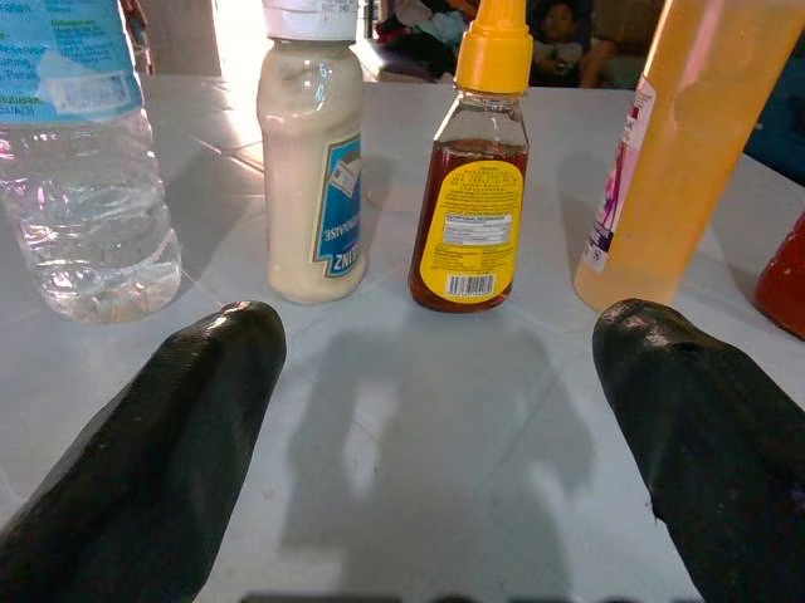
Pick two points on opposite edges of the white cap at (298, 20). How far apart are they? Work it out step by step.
Real size ≈ 3.5 cm
Edges: (266, 20), (356, 20)
Size in the image = 356 - 266 = 90 px
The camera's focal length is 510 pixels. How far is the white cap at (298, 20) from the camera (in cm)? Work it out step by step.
Distance = focal length · real size / size in the image = 510 · 3.5 / 90 = 19.8 cm
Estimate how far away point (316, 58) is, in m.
0.200
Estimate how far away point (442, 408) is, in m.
0.209
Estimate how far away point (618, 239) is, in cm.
25.6
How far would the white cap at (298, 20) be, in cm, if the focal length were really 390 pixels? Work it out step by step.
Distance = focal length · real size / size in the image = 390 · 3.5 / 90 = 15.2 cm
